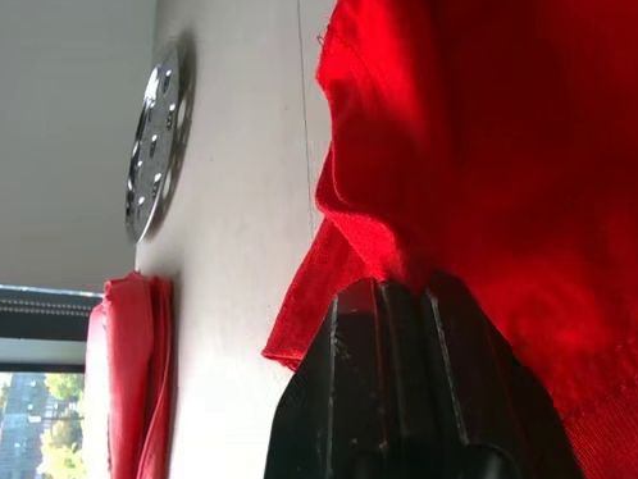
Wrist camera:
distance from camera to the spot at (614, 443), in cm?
8.5 centimeters

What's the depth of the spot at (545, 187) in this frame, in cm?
10.9 centimeters

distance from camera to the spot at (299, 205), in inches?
9.0 inches

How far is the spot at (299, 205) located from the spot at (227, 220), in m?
0.089 meters

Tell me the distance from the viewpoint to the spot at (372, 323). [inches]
2.8 inches

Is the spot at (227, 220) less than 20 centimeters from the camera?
no

